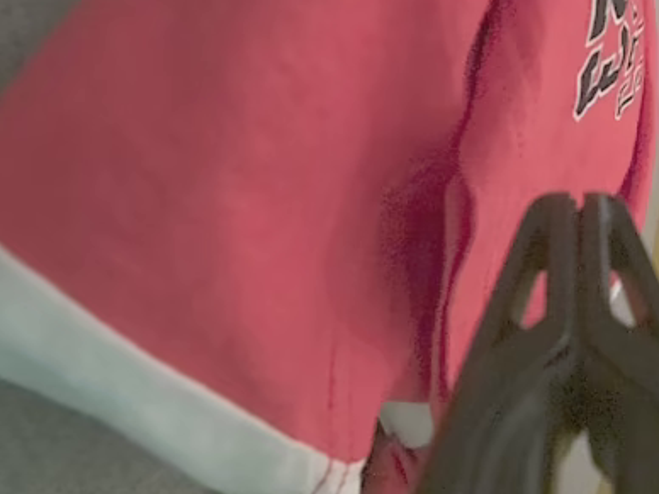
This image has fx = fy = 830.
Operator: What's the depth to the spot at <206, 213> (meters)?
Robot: about 0.116 m
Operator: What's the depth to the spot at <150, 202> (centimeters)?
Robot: about 11.4 cm
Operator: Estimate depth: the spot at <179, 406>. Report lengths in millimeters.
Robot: about 124 mm
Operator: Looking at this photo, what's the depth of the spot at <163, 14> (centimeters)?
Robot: about 11.2 cm
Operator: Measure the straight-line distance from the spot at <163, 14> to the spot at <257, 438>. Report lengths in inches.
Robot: about 2.5 in
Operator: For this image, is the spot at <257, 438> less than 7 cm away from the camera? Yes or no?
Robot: no
